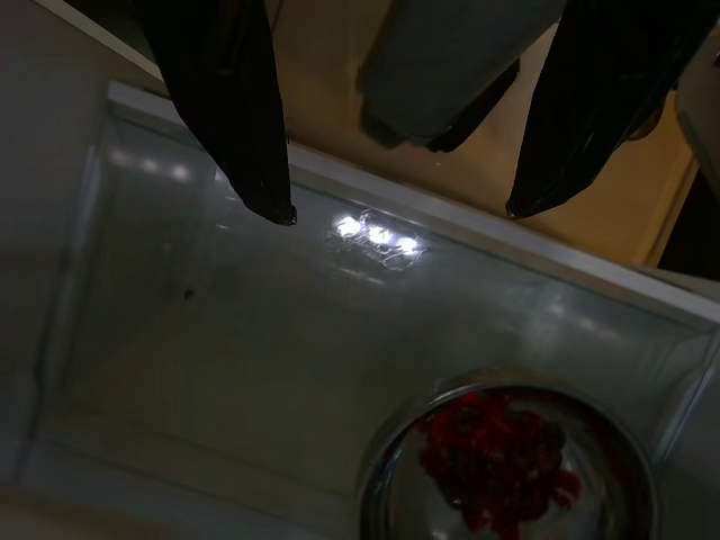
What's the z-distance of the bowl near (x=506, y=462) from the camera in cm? Close to 30.9 cm.
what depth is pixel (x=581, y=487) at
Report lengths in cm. The camera is 30.2 cm from pixel (x=581, y=487).
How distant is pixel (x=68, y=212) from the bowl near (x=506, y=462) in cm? I'd say 34.2 cm.
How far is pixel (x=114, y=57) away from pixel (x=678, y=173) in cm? It's about 70.6 cm.
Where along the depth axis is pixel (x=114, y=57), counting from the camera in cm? The depth is 27.8 cm.
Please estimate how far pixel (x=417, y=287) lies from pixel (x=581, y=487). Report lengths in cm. Roughly 18.1 cm in a straight line.
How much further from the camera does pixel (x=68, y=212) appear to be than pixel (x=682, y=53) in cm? That's about 22.6 cm.
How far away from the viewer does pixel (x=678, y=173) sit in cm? I'd say 63.2 cm.
